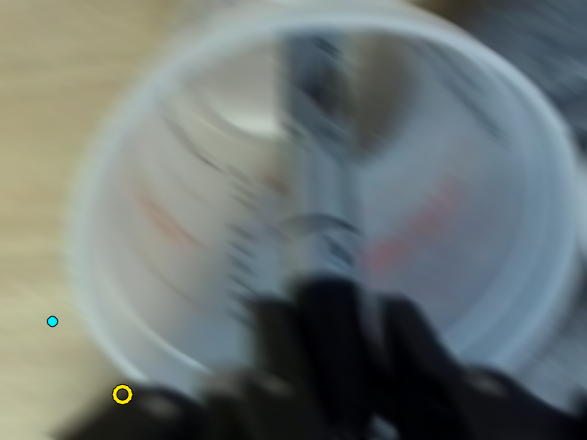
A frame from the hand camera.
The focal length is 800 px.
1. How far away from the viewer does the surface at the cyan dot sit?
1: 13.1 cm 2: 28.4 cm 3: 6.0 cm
2
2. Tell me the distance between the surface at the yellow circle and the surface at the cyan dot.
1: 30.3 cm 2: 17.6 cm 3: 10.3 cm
2
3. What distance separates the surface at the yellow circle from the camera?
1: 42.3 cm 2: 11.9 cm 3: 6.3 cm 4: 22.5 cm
2
